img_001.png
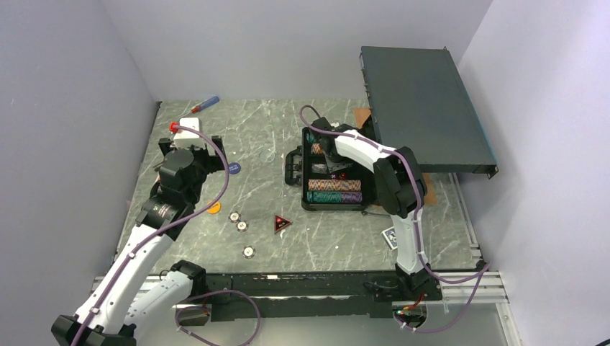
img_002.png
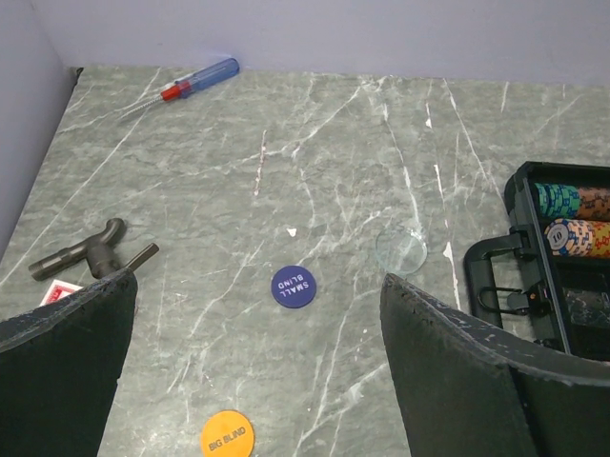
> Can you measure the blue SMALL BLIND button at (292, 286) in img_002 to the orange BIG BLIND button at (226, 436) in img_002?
15.8cm
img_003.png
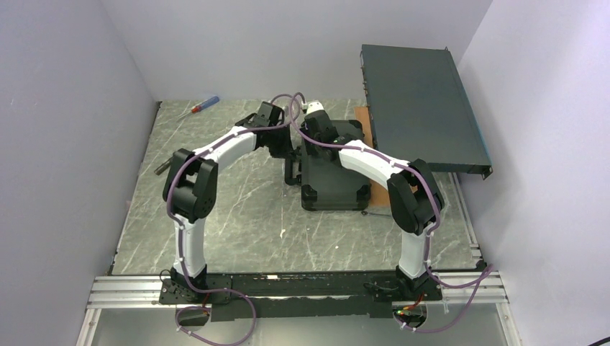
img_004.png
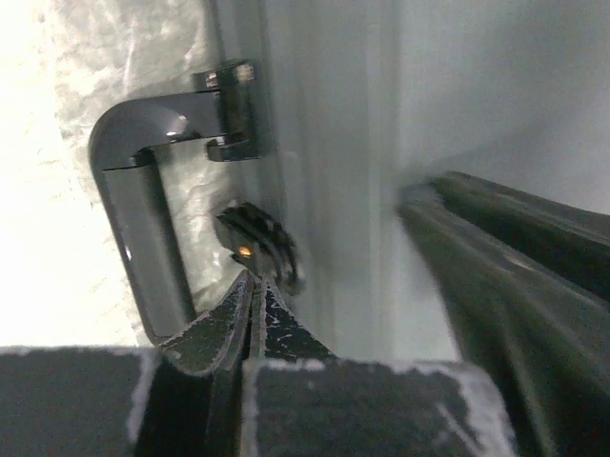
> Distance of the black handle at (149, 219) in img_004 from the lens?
17.1cm
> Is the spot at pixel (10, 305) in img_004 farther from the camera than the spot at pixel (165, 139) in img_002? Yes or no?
No
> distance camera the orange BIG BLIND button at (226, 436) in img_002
36.5cm
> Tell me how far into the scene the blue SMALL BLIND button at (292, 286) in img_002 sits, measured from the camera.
44.0cm
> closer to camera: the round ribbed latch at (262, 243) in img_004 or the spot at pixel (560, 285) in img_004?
The spot at pixel (560, 285) in img_004
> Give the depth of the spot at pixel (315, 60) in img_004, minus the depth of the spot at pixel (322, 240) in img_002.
-35.9cm
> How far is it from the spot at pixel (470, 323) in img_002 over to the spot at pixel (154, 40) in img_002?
60.9cm
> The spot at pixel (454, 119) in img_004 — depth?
13.4cm
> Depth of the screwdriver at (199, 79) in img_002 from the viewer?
57.2cm
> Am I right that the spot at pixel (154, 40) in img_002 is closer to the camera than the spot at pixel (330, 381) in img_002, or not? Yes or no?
No
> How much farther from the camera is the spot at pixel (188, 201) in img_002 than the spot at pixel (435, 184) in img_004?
34.8cm
